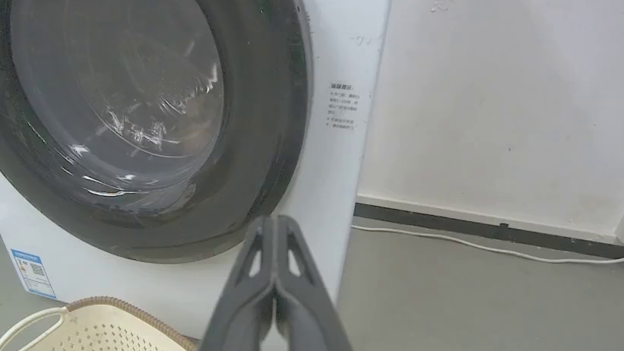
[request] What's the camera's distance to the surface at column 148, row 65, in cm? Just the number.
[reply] 46.3
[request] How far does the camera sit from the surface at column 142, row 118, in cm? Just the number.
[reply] 49.8
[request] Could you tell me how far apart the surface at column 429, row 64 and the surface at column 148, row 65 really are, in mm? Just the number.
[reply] 642
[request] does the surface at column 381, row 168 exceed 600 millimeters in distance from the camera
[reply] Yes.
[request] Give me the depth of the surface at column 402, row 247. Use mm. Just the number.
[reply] 992
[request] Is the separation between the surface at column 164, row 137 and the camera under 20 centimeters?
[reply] No.
